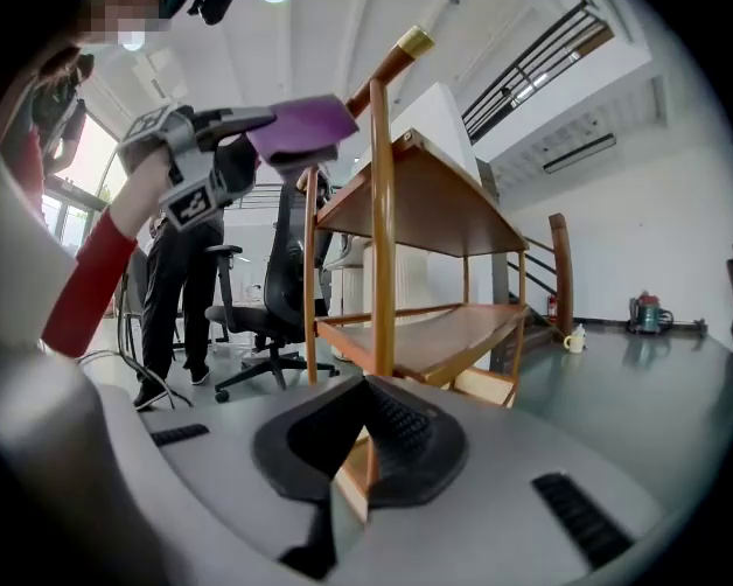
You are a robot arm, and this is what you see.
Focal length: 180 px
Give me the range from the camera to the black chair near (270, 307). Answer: 23.7 inches.
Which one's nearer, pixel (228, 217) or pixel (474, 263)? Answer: Pixel (474, 263).
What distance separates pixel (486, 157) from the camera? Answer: 70.8 inches.
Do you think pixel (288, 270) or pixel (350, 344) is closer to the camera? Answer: Pixel (350, 344).
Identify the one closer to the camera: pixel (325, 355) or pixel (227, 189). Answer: Pixel (227, 189).
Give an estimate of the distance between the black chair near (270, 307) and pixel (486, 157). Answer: 120.1 inches.
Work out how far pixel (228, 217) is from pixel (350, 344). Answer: 216.4 inches.
